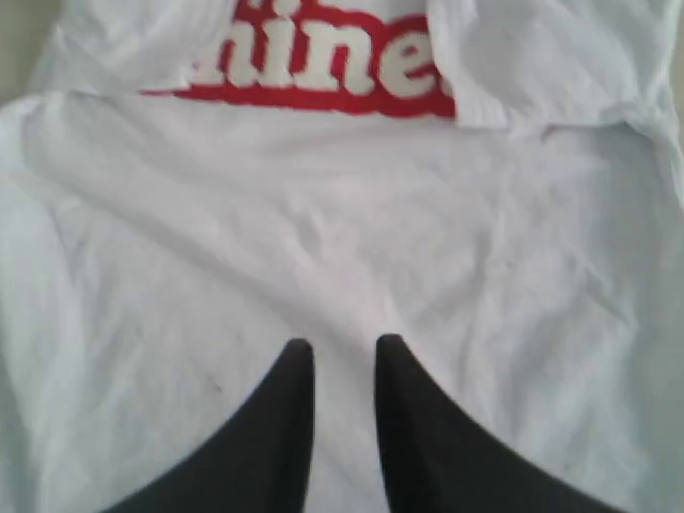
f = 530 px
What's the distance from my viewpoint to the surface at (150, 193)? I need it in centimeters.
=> 33.8 centimeters
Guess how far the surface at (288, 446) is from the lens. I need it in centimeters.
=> 7.4 centimeters
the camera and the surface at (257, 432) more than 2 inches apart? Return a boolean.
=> true
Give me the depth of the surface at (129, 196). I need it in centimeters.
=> 34.0 centimeters
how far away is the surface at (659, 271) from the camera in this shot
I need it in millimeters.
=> 279 millimeters
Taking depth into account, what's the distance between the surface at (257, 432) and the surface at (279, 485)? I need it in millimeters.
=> 15 millimeters
